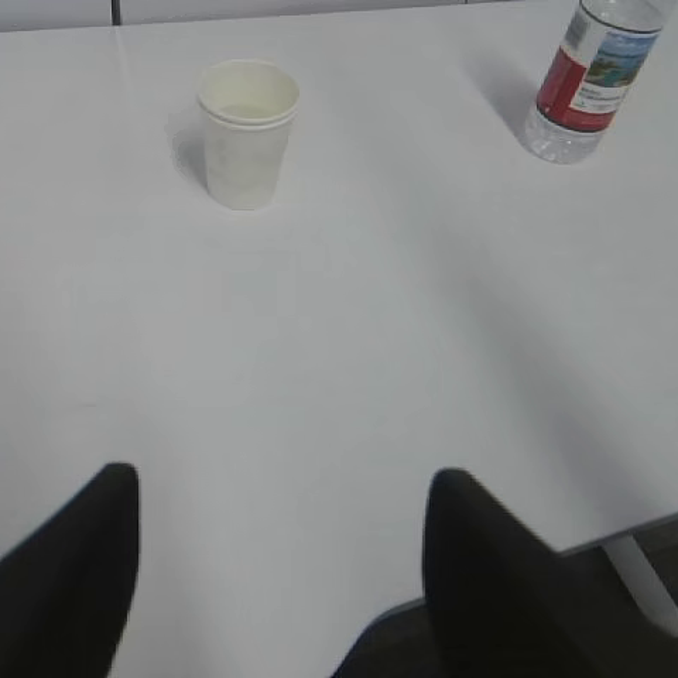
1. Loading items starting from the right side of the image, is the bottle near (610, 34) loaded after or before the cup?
Before
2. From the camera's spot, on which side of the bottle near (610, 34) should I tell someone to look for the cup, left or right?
Left
